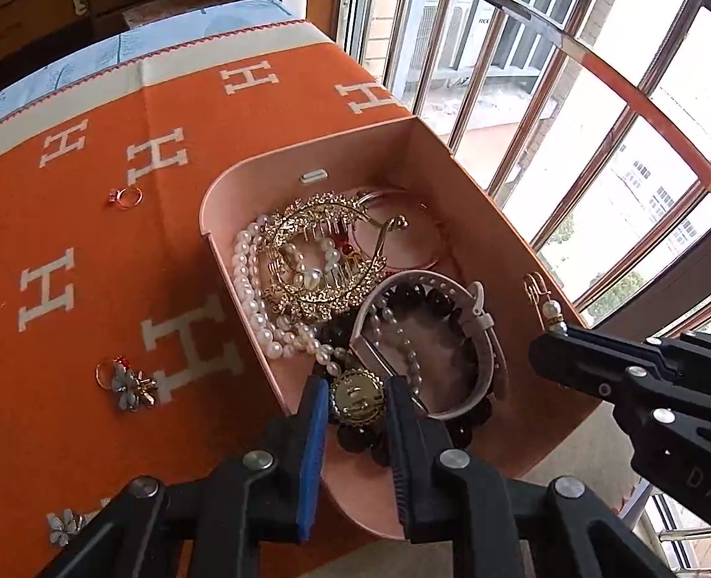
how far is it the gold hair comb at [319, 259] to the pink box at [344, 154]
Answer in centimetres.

~5.9 cm

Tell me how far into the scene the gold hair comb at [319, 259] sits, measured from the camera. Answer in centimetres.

~19.7 cm

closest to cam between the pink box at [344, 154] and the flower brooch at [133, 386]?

the flower brooch

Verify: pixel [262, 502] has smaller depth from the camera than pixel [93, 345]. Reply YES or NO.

YES

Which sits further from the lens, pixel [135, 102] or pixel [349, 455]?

pixel [135, 102]

